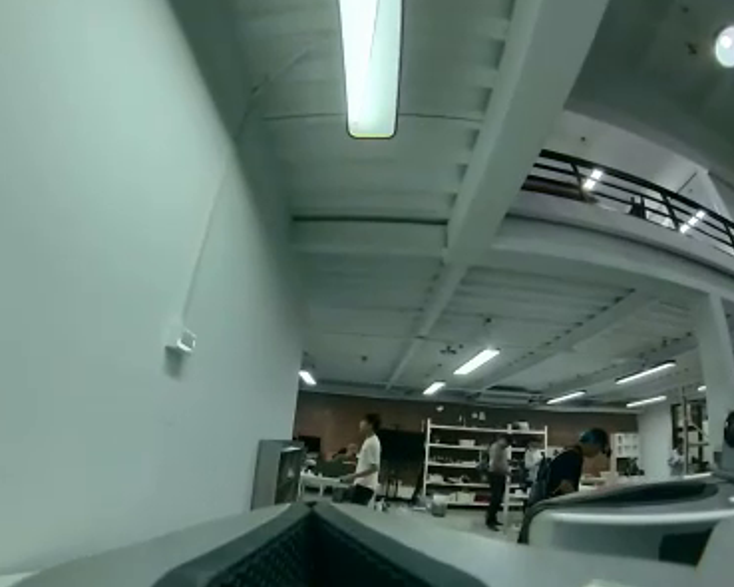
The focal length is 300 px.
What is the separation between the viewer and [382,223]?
222.6 cm

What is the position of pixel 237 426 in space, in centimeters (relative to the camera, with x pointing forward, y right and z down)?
(122.2, -60.0, 62.0)

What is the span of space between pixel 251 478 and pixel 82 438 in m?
1.218

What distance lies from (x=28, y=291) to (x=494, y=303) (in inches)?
133.14

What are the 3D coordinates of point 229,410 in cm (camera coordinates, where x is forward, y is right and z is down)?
(114.8, -59.6, 50.7)

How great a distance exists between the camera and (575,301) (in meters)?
2.891

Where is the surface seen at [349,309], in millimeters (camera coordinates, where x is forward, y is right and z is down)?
(3530, -206, 182)

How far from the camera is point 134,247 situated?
614mm

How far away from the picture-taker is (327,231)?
87.04 inches

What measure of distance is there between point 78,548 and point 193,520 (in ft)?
1.832

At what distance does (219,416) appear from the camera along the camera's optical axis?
1.055 m

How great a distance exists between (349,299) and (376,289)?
0.370 m

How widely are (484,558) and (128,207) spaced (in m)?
0.851

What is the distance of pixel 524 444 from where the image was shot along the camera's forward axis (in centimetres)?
430.1

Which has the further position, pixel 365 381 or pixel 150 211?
pixel 365 381

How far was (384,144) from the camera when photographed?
1645mm

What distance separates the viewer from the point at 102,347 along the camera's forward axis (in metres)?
0.494

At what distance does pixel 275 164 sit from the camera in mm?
1752

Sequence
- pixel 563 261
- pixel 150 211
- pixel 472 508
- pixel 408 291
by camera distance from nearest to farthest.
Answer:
pixel 150 211
pixel 563 261
pixel 408 291
pixel 472 508

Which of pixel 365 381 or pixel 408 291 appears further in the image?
pixel 365 381

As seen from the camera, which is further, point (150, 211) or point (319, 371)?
point (319, 371)

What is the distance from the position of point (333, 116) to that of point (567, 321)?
10.639 ft

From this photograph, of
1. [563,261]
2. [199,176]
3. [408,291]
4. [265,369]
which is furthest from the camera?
[408,291]
